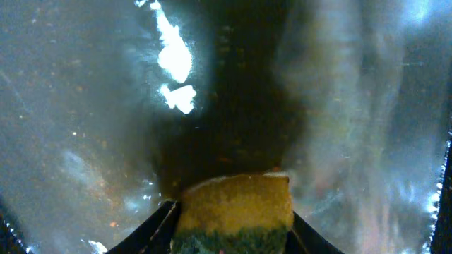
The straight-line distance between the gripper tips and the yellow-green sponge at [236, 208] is 1.0 in.
